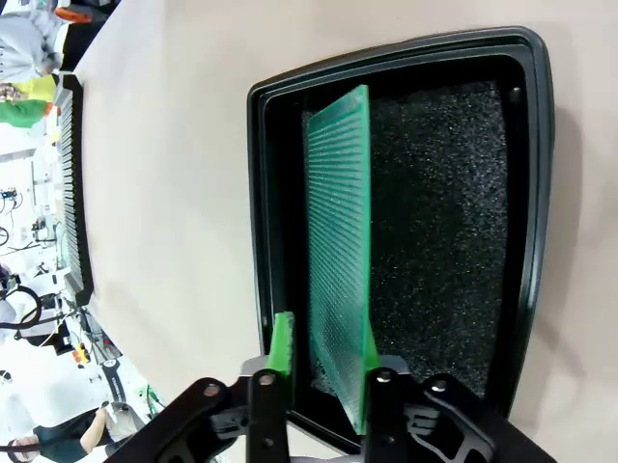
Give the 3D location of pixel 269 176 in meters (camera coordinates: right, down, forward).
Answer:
(-0.021, -0.032, 0.172)

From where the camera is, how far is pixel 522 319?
0.105 meters

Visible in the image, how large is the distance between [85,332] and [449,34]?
7.172 ft

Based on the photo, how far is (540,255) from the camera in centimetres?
9.8

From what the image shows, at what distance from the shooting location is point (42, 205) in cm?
308.9

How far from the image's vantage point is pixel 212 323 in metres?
0.296

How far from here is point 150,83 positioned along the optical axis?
32.3 cm

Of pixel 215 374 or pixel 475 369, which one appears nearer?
pixel 475 369

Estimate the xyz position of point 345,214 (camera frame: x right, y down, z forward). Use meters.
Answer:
(0.013, -0.009, 0.127)

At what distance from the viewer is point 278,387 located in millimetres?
98

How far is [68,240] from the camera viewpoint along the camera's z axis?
2.297ft

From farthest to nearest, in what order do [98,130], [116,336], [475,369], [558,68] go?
[116,336]
[98,130]
[475,369]
[558,68]

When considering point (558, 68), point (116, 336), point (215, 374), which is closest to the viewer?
point (558, 68)

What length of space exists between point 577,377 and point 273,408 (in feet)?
0.414

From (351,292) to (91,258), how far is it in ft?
2.233

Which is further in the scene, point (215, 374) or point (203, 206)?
point (215, 374)

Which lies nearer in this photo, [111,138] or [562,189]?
[562,189]

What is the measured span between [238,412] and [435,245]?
0.101 m

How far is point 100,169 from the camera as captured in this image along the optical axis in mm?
483

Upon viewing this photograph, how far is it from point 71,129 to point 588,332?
0.789 metres

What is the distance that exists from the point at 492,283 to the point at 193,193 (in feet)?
0.795

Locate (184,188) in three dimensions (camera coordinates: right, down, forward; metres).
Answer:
(-0.112, -0.045, 0.292)

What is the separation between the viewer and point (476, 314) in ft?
0.431
